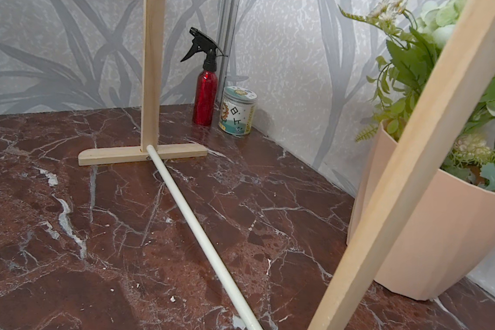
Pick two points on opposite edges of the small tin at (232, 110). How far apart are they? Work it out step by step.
Real span ~ 7.7 cm
Edge pixels: (221, 108), (253, 114)
Apparent span = sqrt((253 - 221)**2 + (114 - 108)**2) = 33 px
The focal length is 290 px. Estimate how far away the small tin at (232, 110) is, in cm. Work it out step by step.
Distance from the camera = focal length * real span / apparent span = 290 * 7.7 / 33 = 67.7 cm
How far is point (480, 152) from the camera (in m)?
0.381
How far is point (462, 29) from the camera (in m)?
0.110
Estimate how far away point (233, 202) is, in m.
0.491
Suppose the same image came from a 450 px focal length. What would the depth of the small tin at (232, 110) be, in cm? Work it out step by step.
Distance from the camera = focal length * real span / apparent span = 450 * 7.7 / 33 = 105.0 cm
